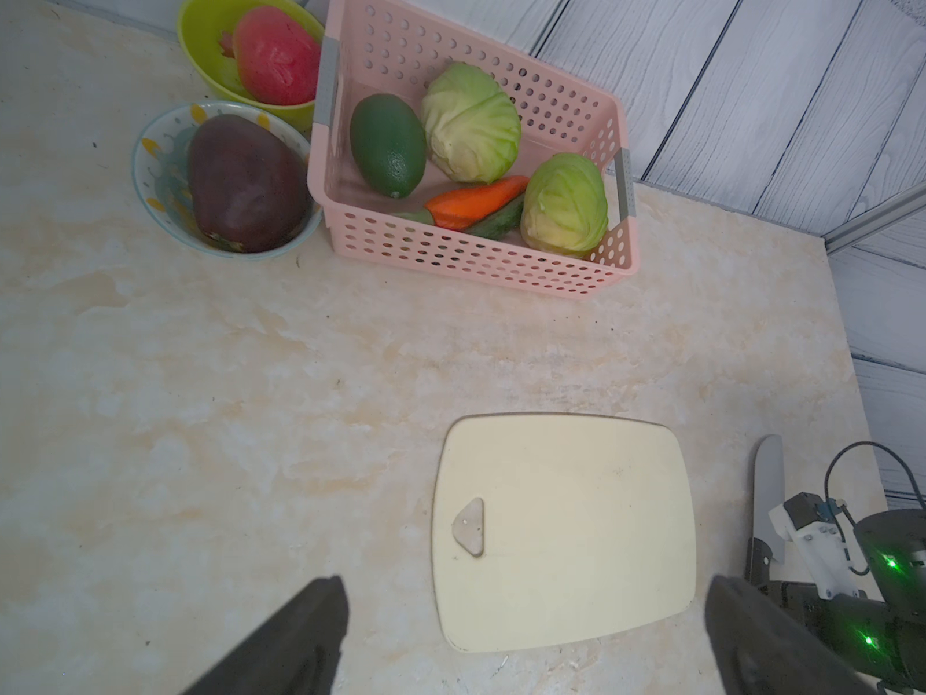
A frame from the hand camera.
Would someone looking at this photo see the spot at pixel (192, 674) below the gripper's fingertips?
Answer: yes
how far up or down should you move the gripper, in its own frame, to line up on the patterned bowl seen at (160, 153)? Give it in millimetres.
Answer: up by 85 millimetres
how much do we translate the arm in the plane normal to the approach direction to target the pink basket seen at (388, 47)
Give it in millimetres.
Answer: left by 116 millimetres, then up by 169 millimetres
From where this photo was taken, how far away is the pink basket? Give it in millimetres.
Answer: 373 millimetres
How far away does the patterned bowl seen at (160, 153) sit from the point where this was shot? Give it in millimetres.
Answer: 278 millimetres
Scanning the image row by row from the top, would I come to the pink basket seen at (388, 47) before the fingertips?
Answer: yes
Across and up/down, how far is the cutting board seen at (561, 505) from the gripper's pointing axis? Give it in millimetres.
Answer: right by 52 millimetres, then down by 205 millimetres
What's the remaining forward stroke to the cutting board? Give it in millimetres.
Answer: 217 millimetres
